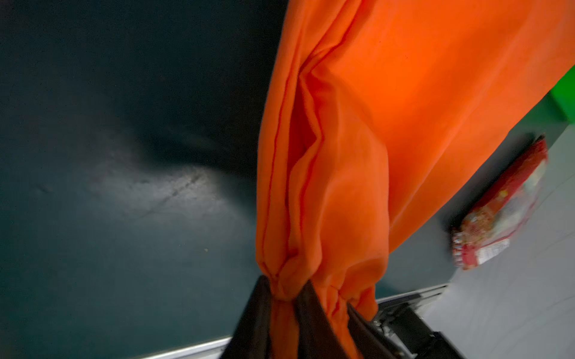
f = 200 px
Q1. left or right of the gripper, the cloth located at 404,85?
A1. right

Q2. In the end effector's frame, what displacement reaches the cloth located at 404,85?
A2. right: 9.2 cm; up: 7.6 cm; forward: 10.6 cm

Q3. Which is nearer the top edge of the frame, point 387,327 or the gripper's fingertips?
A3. the gripper's fingertips

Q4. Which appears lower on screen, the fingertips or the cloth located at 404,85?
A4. the fingertips

